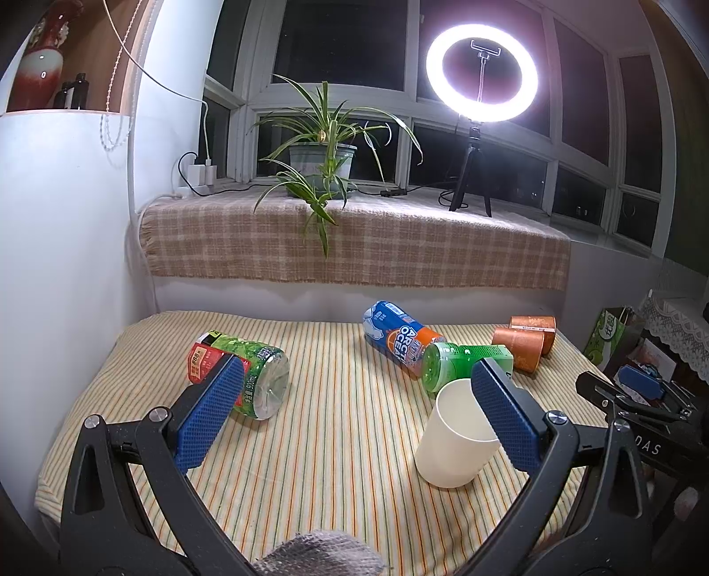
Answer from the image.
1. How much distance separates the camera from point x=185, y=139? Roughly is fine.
21 inches
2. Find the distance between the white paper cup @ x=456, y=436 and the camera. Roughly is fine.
7 inches
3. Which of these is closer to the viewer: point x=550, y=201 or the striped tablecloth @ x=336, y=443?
the striped tablecloth @ x=336, y=443
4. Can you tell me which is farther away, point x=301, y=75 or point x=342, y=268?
point x=301, y=75
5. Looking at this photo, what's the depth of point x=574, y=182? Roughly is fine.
47 inches
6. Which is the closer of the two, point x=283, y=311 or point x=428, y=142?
point x=283, y=311
